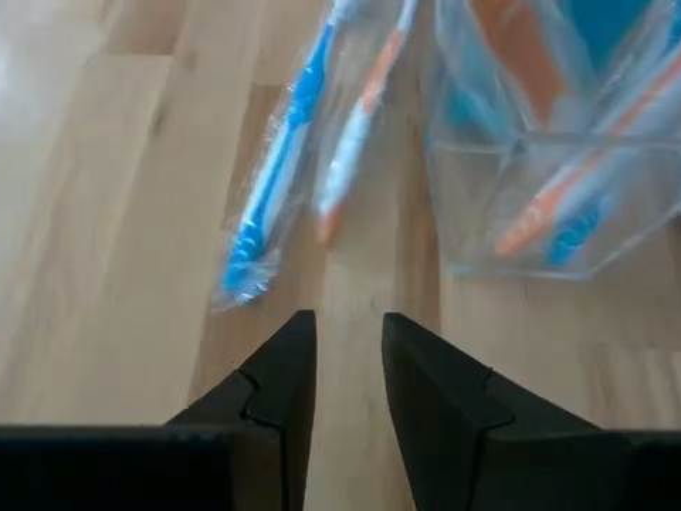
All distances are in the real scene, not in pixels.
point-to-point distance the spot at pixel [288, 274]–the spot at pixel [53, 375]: 4in
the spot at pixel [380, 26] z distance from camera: 9in
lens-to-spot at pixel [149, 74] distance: 9in
